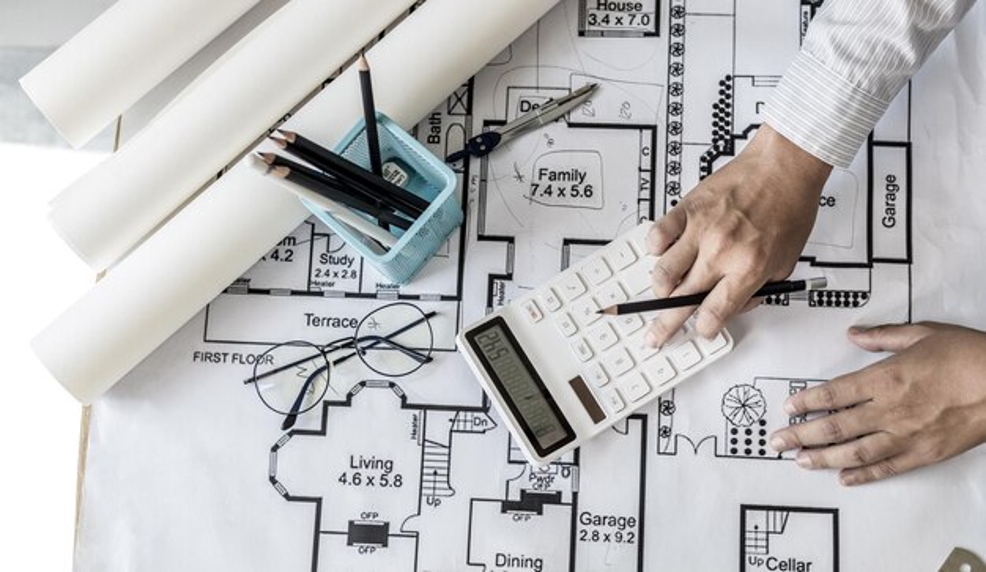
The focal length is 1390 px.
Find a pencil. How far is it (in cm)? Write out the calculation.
Position in the image: (703, 295)
Endpoints: (597, 312), (827, 282)
Apparent size = sqrt((827 - 597)^2 + (312 - 282)^2) = 232 px
Real size ≈ 16.2 cm
Distance = focal length * real size / apparent size = 1390 * 16.2 / 232 = 97.1 cm
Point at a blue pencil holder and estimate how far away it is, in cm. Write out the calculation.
Position in the image: (416, 183)
Endpoints: (385, 115), (415, 274)
Apparent size = sqrt((415 - 385)^2 + (274 - 115)^2) = 162 px
Real size ≈ 11.2 cm
Distance = focal length * real size / apparent size = 1390 * 11.2 / 162 = 96.1 cm
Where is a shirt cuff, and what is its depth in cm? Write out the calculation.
Position in the image: (822, 111)
Endpoints: (778, 84), (865, 137)
Apparent size = sqrt((865 - 778)^2 + (137 - 84)^2) = 102 px
Real size ≈ 7.0 cm
Distance = focal length * real size / apparent size = 1390 * 7.0 / 102 = 95.4 cm
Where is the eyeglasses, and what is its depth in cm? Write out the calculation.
Position in the image: (314, 364)
Endpoints: (257, 391), (437, 314)
Apparent size = sqrt((437 - 257)^2 + (391 - 314)^2) = 196 px
Real size ≈ 14.1 cm
Distance = focal length * real size / apparent size = 1390 * 14.1 / 196 = 100.0 cm
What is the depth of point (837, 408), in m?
0.982
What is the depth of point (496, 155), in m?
1.022
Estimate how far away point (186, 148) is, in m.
0.967
